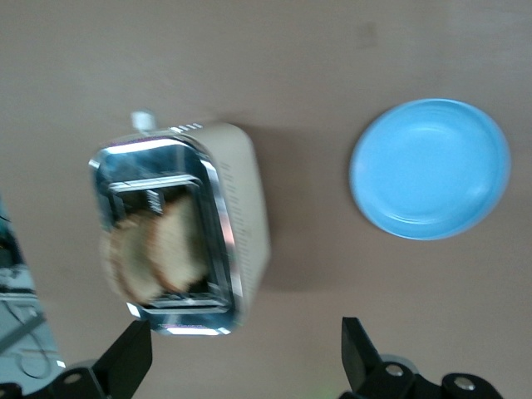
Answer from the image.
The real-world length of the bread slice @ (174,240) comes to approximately 3.9 inches.
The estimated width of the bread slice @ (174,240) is 2.4 inches.
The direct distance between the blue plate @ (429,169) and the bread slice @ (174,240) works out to 14.0 inches.
